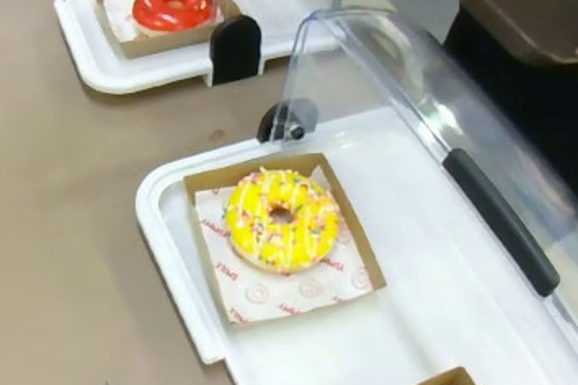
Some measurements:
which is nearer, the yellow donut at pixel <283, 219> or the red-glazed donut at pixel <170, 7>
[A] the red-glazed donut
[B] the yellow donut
[B] the yellow donut
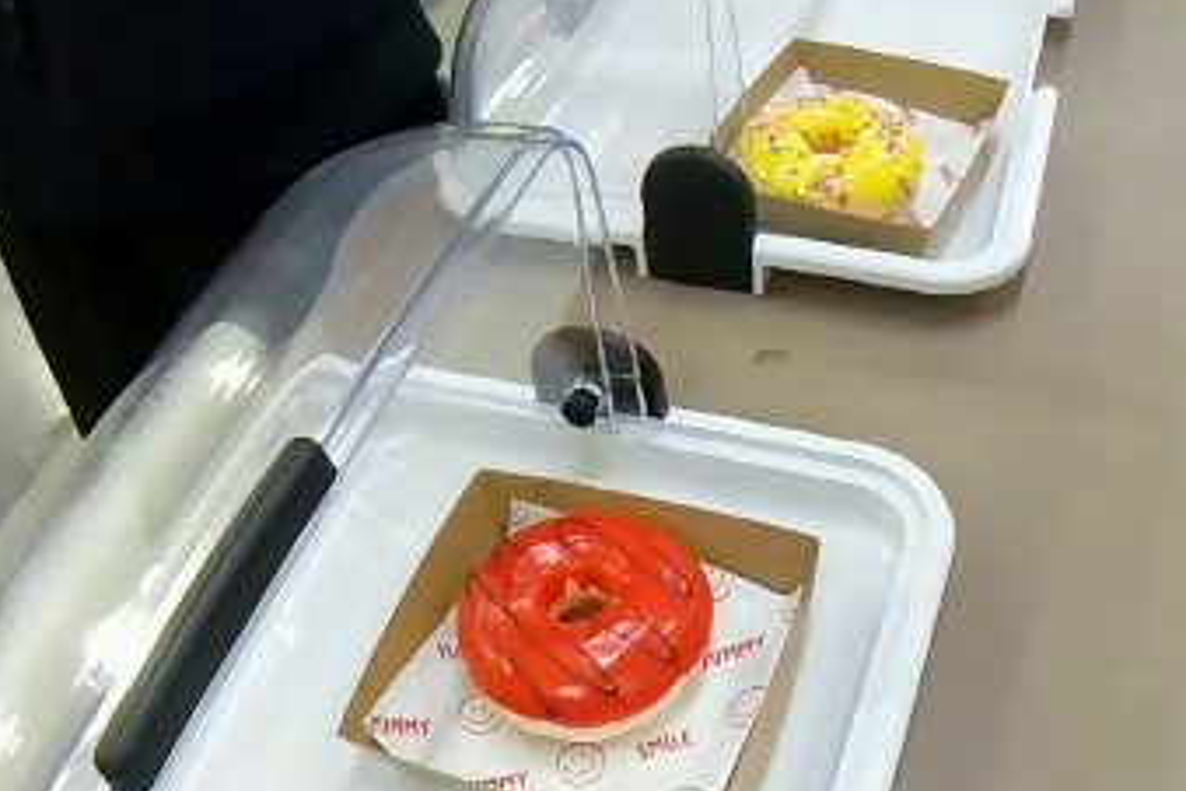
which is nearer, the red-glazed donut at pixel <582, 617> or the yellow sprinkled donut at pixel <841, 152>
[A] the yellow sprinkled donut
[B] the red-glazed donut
[B] the red-glazed donut
